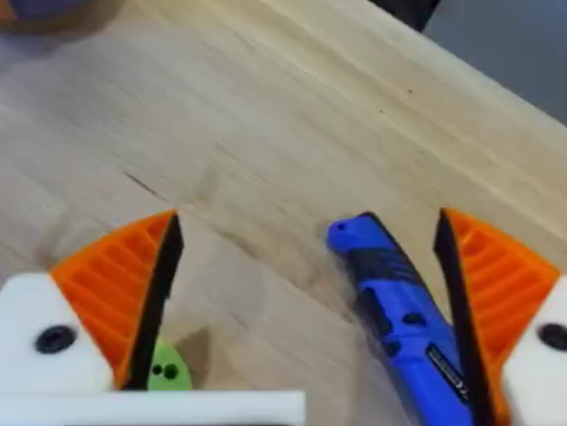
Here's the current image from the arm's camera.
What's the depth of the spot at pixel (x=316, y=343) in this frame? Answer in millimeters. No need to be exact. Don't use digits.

three hundred eighty-four millimetres

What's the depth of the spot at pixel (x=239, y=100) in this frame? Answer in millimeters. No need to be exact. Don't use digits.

four hundred fifty-six millimetres

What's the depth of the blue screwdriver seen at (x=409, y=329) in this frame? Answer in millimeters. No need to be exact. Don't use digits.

three hundred sixty-two millimetres

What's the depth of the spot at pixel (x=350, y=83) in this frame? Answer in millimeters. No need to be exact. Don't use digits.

four hundred ninety-two millimetres

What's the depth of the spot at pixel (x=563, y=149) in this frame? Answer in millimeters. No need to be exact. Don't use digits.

five hundred sixteen millimetres

